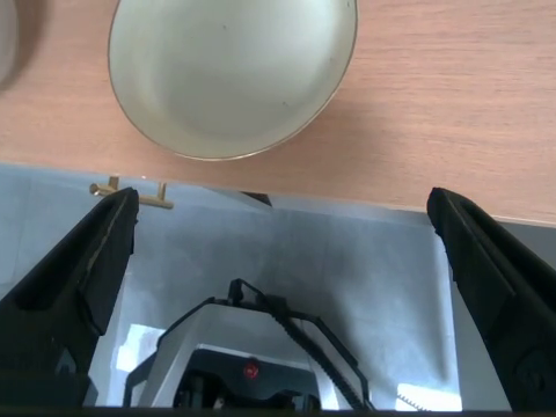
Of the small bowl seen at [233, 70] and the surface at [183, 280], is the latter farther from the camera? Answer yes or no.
yes
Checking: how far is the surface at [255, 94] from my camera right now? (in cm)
22.7 cm.
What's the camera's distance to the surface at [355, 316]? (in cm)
About 93.7 cm from the camera.
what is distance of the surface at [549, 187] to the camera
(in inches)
It's roughly 7.6 in from the lens.
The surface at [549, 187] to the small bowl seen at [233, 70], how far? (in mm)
180 mm
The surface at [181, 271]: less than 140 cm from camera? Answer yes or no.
yes
